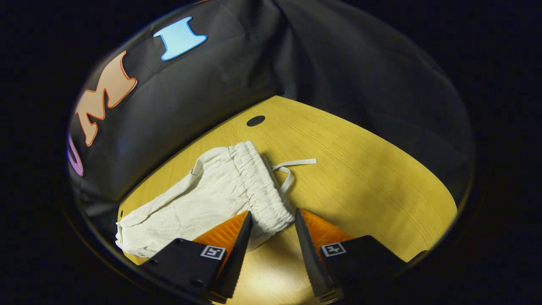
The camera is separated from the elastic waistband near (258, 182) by 6.3 inches.
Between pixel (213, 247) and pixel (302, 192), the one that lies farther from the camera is pixel (302, 192).
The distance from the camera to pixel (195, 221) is 6.3 inches.
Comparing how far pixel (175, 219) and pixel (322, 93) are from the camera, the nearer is pixel (175, 219).
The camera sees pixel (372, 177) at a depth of 5.7 inches.
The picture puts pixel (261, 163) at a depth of 6.9 inches.
